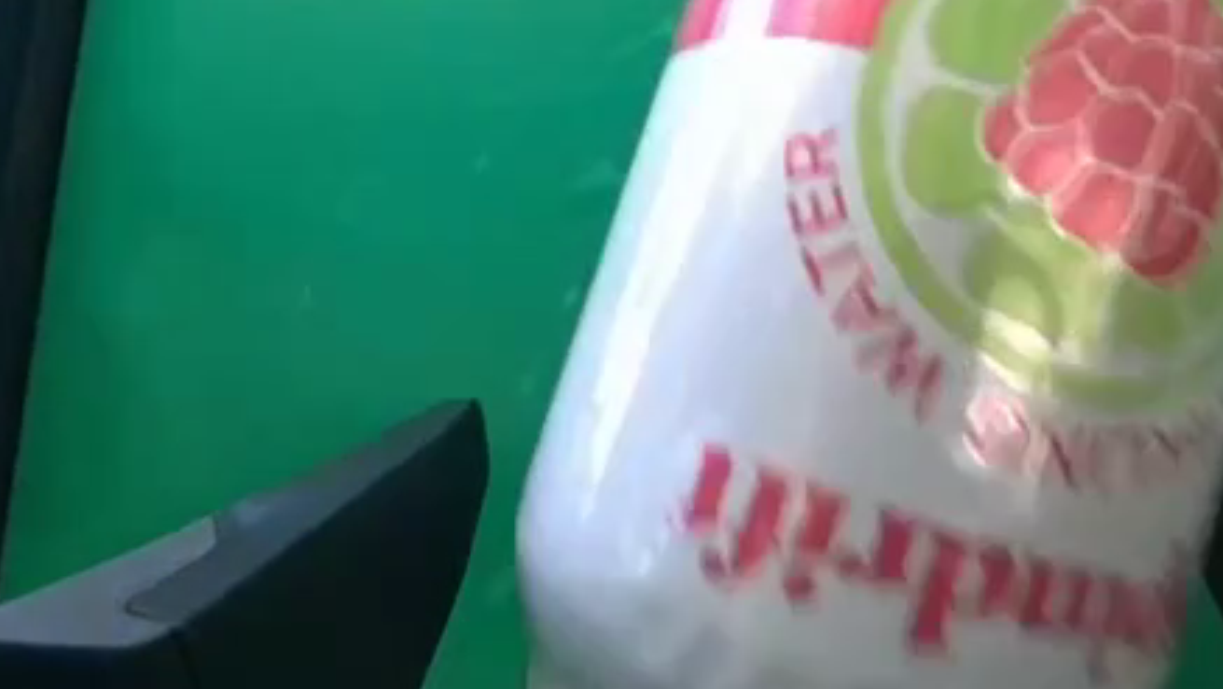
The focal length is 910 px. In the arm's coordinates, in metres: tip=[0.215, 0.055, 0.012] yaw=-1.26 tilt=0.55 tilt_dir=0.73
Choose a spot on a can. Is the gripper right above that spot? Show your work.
Can: pixel (885, 457)
Spot straight below the gripper: (830, 441)
Error right in the picture ≈ 0.011 m
Error up in the picture ≈ -0.001 m
Picture right, in the arm's axes = (cos(yaw), sin(yaw)) = (cos(-1.26), sin(-1.26)) = (0.306, -0.952)
Picture up, in the arm's axes = (-sin(yaw), cos(yaw)) = (0.952, 0.306)
Move = error right × picture right + error up × picture up = 0.011 × (0.306, -0.952) + (-0.001) × (0.952, 0.306) = (0.002, -0.011) m
Goal = tip + move = (0.215, 0.055) + (0.002, -0.011) = (0.217, 0.044) m
Length of the move = √(0.002² + (-0.011)²) = 0.011 m
Lined up (within 0.02 m)? 0.011 < 0.02, so yes
